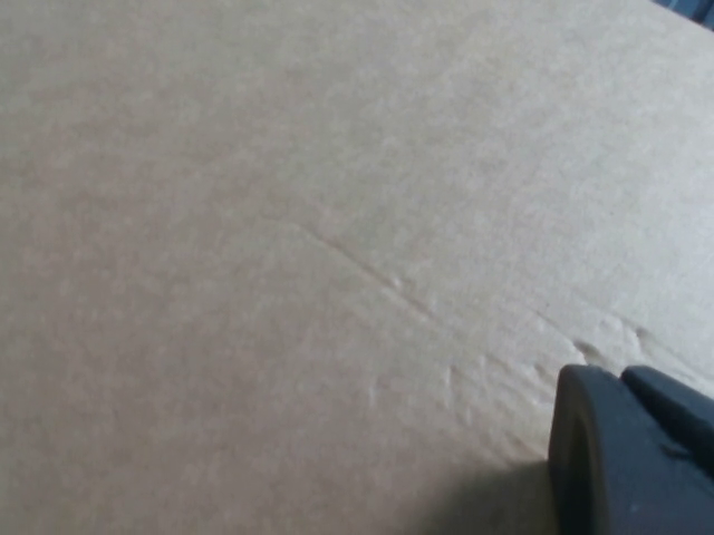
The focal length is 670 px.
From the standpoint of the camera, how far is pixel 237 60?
7.04 inches

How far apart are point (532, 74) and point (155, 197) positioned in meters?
0.12

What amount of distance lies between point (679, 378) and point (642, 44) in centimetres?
13.3

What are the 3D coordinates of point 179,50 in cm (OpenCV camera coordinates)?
(-4.4, -5.9, 17.7)

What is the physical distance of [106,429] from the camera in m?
0.11

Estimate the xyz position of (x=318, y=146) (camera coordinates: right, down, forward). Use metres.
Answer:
(-0.007, -0.031, 0.163)

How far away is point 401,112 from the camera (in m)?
0.18

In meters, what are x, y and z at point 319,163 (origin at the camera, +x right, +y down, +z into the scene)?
(-0.007, -0.027, 0.159)

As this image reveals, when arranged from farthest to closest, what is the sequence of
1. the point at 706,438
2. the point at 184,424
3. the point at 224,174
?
the point at 224,174, the point at 184,424, the point at 706,438

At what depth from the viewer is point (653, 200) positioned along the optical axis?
0.570 ft

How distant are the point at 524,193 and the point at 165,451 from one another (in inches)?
4.12

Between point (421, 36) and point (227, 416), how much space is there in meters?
0.14

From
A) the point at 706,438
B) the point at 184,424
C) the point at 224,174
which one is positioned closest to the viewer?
the point at 706,438

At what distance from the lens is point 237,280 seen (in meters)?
0.13

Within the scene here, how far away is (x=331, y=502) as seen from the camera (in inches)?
4.33

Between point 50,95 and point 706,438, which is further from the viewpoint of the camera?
point 50,95

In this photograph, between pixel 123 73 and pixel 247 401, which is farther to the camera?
pixel 123 73

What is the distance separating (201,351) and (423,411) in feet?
0.14

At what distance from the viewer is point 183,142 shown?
155 mm

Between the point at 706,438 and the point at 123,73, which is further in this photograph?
the point at 123,73

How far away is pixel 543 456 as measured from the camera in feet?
0.40

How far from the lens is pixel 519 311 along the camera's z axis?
14.2 centimetres
